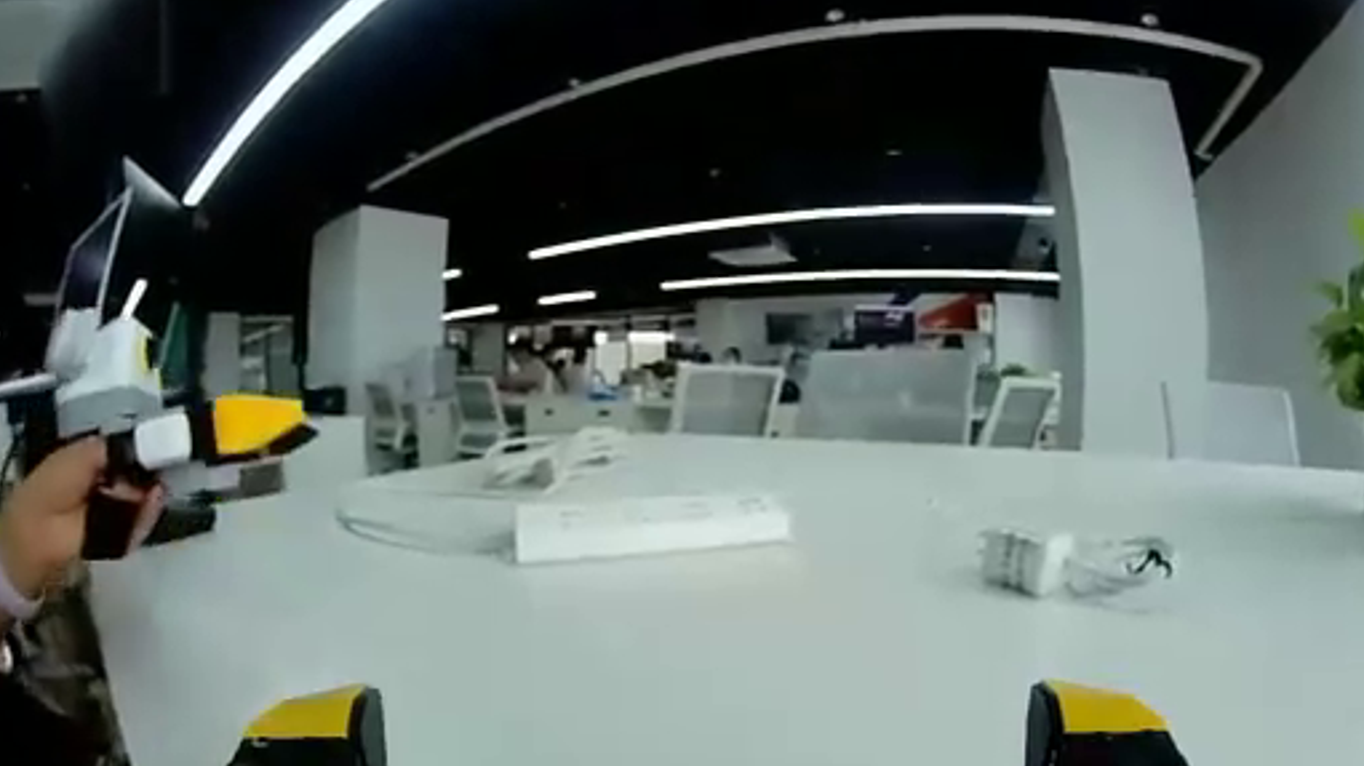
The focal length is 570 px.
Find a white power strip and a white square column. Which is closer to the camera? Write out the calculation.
White power strip: at (628, 527), depth ≈ 39.2 cm
White square column: at (377, 260), depth ≈ 393.0 cm
Compare the depths: 39.2 < 393.0
Closer: white power strip
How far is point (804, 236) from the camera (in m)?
4.600
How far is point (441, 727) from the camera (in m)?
0.178
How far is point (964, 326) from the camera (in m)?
4.320
